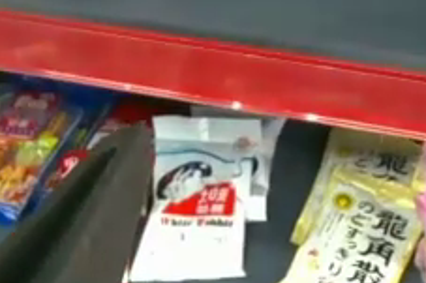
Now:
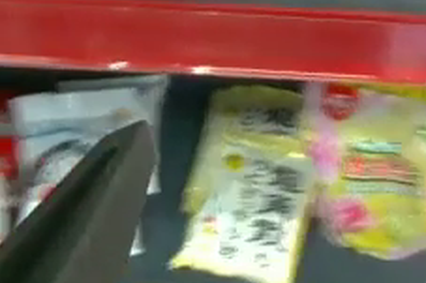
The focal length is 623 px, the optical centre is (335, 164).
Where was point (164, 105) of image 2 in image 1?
[279, 137]
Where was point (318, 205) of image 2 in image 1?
[416, 253]
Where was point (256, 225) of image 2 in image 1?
[356, 265]
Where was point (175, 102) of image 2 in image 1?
[294, 135]
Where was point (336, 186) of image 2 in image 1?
out of view
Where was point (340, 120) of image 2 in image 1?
out of view
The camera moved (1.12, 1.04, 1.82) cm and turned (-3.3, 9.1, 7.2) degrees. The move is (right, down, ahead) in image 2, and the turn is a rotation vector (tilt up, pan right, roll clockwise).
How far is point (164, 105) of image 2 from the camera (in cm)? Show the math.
In image 1: (279, 137)
Lens distortion: small
Without the rotation = (279, 137) rotated by (3.3, -9.1, -7.2) degrees = (171, 114)
Shift in y = 114 - 105 = 9 px, too small to triangulate
Estimated depth ≈ 81.2 cm
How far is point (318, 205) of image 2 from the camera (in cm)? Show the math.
In image 1: (416, 253)
Lens distortion: small
Without the rotation = (416, 253) rotated by (3.3, -9.1, -7.2) degrees = (325, 212)
Shift in x = 325 - 318 = 7 px, too small to triangulate
Estimated depth ≈ 70.3 cm
